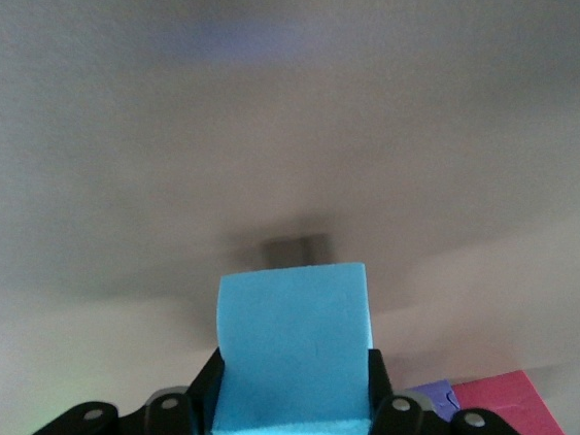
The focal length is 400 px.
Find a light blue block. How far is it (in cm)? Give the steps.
Location: (293, 325)
Endpoints: (226, 367), (367, 367)
Apparent span = 367 - 226 = 141 px
Physical span: about 4.8 cm
Depth = focal length * physical span / apparent span = 400 * 4.8 / 141 = 13.6 cm
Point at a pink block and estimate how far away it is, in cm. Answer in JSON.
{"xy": [510, 395], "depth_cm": 30.1}
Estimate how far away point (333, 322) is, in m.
0.141
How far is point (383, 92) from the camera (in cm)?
14.3
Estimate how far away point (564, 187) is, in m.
0.186
